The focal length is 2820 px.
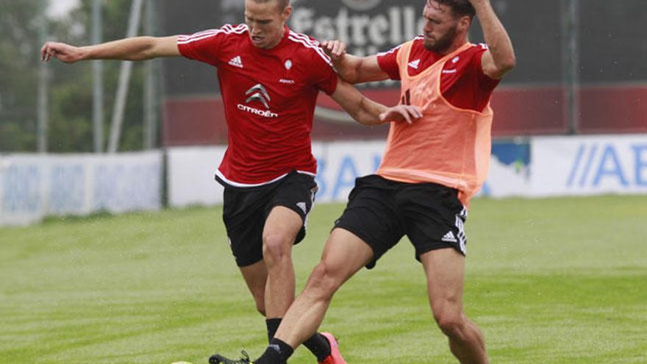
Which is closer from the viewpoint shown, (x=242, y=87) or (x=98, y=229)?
(x=242, y=87)

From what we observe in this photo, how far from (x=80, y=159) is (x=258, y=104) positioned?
40.6m

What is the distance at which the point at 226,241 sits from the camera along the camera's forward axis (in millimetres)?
43312

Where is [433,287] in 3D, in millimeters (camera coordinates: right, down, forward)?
(568, 543, 14586)

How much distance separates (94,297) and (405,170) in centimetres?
1433

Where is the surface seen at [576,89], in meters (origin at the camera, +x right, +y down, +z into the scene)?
(6.01, -2.20, 67.19)

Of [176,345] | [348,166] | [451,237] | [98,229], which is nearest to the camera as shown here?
[451,237]

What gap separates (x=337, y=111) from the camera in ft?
218

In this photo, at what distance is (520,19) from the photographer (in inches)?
2591

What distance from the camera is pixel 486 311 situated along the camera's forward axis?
23953mm

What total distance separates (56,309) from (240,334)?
18.3 feet

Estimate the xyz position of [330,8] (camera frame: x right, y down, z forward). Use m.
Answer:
(0.17, -4.19, 68.25)

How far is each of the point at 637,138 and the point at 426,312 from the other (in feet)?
114

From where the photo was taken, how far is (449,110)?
49.6ft

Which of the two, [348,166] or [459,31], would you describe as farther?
[348,166]

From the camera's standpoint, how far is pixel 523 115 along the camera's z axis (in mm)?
67125

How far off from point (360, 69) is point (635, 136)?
140 ft

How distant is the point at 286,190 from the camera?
16.7 meters

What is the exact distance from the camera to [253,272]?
56.7 ft

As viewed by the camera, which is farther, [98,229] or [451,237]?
[98,229]

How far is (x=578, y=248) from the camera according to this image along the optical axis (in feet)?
119

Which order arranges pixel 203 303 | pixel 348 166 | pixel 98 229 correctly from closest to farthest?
pixel 203 303 → pixel 98 229 → pixel 348 166

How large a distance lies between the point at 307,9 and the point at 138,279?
3514 centimetres
